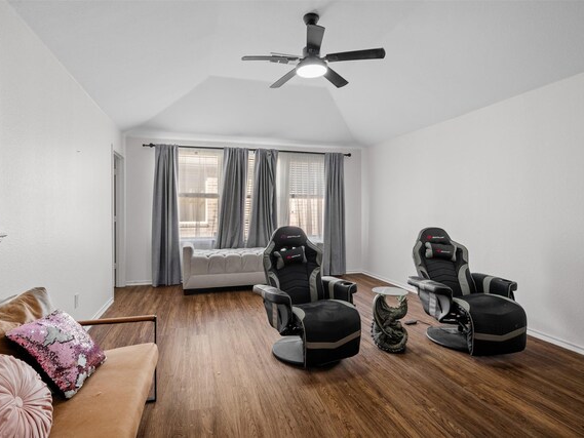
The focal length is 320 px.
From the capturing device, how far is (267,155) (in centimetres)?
574

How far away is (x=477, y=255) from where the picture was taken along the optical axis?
159 inches

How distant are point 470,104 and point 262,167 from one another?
3230mm

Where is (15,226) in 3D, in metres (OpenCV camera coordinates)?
(-1.70, 0.04, 1.92)

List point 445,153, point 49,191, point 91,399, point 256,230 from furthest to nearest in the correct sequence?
point 256,230 > point 445,153 > point 49,191 > point 91,399

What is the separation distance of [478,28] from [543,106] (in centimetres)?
108

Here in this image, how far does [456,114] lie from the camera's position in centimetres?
424

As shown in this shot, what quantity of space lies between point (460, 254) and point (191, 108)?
404 centimetres

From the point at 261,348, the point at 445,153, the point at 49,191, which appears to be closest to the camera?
the point at 49,191

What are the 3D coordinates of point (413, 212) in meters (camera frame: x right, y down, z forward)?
(1.88, -0.10, 5.10)

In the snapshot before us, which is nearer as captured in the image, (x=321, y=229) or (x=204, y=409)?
(x=204, y=409)

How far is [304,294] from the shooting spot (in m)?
3.04

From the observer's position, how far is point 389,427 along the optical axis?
1.91m

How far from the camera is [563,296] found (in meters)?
3.11

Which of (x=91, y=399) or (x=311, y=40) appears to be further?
(x=311, y=40)

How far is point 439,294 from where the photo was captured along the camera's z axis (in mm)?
2951

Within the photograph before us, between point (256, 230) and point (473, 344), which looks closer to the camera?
point (473, 344)

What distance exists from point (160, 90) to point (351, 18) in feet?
7.58

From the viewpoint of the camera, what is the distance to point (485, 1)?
2.63 metres

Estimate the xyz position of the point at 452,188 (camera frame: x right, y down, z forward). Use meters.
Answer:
(2.13, -0.41, 4.38)

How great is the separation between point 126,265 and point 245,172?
2503mm

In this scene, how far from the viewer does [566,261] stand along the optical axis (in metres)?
3.09

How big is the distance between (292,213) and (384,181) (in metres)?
1.76
